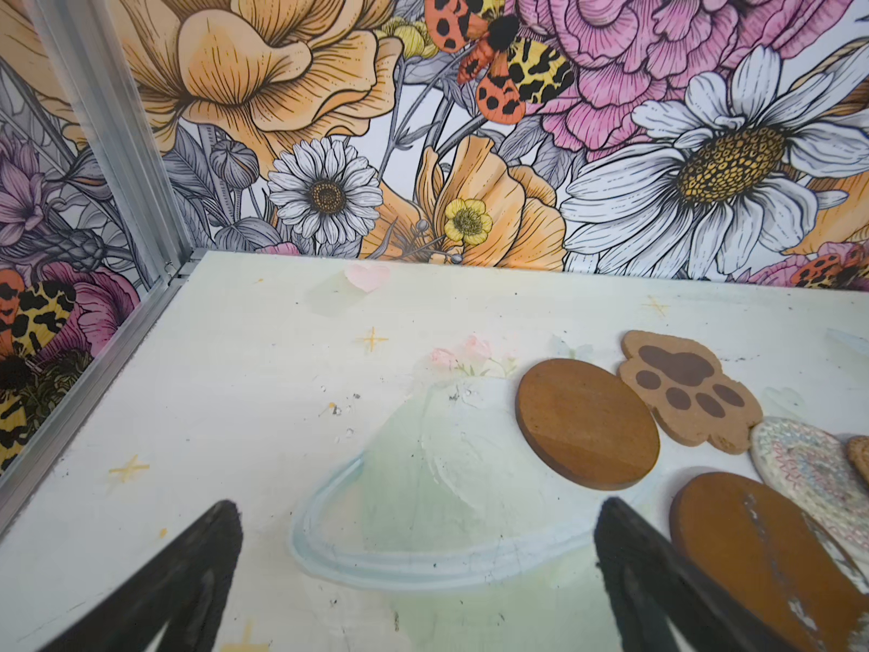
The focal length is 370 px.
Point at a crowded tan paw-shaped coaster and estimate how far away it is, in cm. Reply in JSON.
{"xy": [703, 406], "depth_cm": 31.8}
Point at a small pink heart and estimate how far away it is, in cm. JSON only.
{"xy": [366, 277], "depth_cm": 41.8}
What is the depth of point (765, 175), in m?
0.411
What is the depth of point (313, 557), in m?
0.216
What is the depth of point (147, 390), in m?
0.289
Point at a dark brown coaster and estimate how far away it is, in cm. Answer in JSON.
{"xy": [587, 422], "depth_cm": 29.1}
